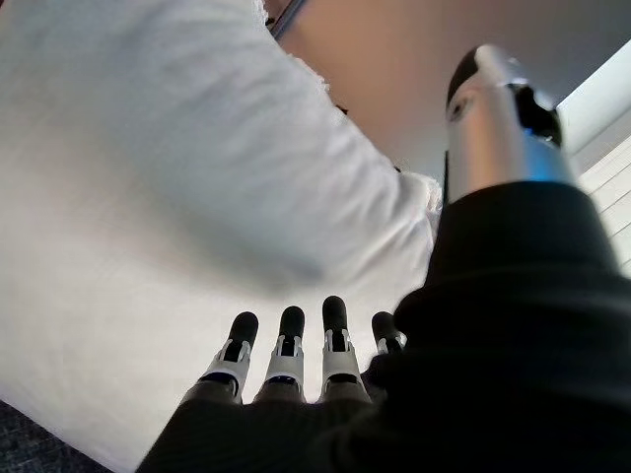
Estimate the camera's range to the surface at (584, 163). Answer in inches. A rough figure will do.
about 34 in
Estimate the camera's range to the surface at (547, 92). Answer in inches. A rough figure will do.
about 21 in
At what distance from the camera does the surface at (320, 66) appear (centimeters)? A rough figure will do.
about 79 cm
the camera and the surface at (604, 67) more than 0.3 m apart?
yes
